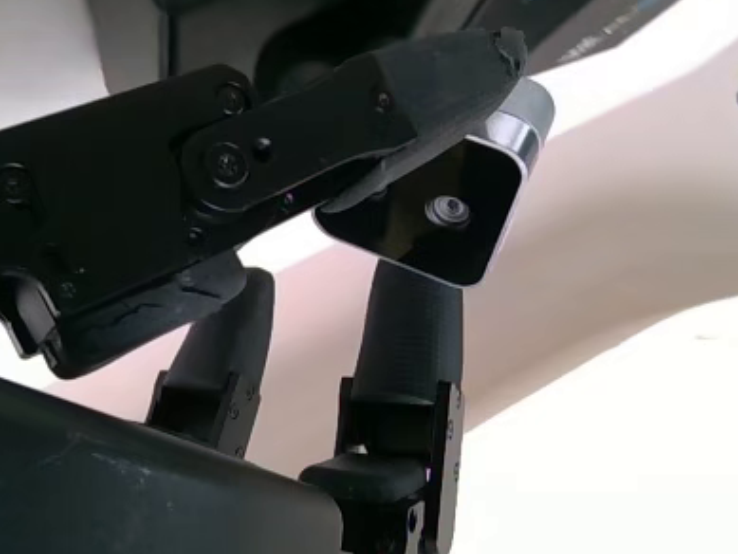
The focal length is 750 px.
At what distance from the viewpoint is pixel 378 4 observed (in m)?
0.150

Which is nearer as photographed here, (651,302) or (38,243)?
(38,243)

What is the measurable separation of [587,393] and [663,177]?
1.422 feet

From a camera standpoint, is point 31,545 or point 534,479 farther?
point 534,479

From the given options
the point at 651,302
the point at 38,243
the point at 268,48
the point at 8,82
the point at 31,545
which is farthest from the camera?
the point at 651,302

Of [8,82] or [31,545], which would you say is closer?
[31,545]

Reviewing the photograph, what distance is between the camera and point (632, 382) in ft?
3.696

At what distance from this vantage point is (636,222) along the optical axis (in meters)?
1.262

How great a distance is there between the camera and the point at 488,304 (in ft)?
3.959

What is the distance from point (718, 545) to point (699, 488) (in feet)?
0.274

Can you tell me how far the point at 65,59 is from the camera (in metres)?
0.177

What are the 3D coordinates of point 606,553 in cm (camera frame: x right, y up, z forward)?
(33.5, -39.3, 108.3)

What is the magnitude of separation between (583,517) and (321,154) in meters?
1.094

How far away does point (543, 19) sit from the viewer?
25.3 centimetres

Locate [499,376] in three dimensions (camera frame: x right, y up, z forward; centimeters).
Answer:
(20.5, -15.9, 121.0)

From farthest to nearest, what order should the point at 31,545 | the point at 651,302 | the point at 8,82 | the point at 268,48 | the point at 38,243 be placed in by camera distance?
the point at 651,302
the point at 8,82
the point at 268,48
the point at 38,243
the point at 31,545

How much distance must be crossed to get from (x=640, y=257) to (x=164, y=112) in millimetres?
1268

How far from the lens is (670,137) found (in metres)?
1.254

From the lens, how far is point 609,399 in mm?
1115

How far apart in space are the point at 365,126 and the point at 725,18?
2.511ft

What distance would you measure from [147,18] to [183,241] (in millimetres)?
53

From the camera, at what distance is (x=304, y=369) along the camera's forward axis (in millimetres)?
1102

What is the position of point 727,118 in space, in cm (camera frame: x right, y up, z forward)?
(56.8, 25.1, 125.9)
